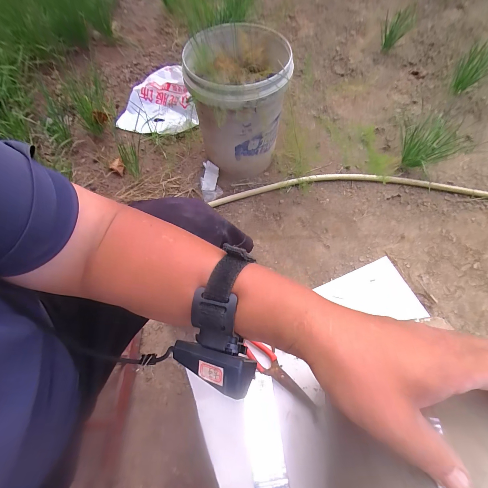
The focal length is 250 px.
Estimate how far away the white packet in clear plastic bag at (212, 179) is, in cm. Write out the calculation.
Edge pixels: (206, 160), (214, 200)
Physical size: about 15.2 cm
Apparent size = sqrt((214 - 206)^2 + (200 - 160)^2) = 41 px
Depth = focal length * physical size / apparent size = 250 * 15.2 / 41 = 92.7 cm
